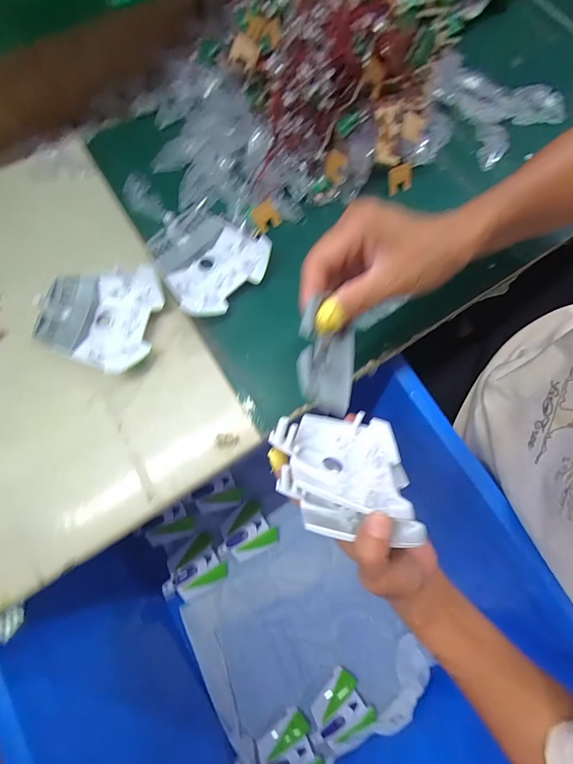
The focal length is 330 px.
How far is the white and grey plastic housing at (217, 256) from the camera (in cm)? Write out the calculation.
Edges: (183, 311), (268, 237)
Actual size: about 11.3 cm
Apparent size = sqrt((268 - 183)^2 + (311 - 237)^2) = 113 px
Distance = focal length * actual size / apparent size = 330 * 11.3 / 113 = 33.0 cm
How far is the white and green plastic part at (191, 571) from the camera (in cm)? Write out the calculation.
Edges: (162, 589), (220, 552)
Actual size: about 12.3 cm
Apparent size = sqrt((220 - 162)^2 + (589 - 552)^2) = 69 px
Distance = focal length * actual size / apparent size = 330 * 12.3 / 69 = 58.8 cm
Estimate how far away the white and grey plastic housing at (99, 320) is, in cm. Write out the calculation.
Edges: (39, 304), (165, 304)
Actual size: about 12.0 cm
Apparent size = 165 - 39 = 126 px
Distance = focal length * actual size / apparent size = 330 * 12.0 / 126 = 31.4 cm
